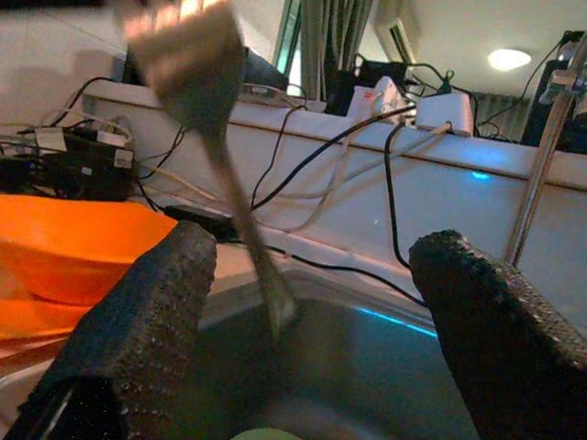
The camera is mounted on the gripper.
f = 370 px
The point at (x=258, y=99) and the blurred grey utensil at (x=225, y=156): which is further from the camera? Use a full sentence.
Between the blurred grey utensil at (x=225, y=156) and the point at (x=258, y=99), the one that lies farther from the camera is the point at (x=258, y=99).
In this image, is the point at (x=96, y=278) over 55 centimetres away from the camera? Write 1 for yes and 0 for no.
0
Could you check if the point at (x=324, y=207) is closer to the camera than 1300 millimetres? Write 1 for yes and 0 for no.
1
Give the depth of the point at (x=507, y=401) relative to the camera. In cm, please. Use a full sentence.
Along the camera's viewing axis, the point at (x=507, y=401) is 6.7 centimetres out.
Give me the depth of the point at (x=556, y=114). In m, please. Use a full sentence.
From the lens, the point at (x=556, y=114) is about 0.380 metres away.
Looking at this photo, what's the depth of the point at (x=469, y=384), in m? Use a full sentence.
From the viewpoint of this photo, the point at (x=469, y=384) is 0.078 metres away.
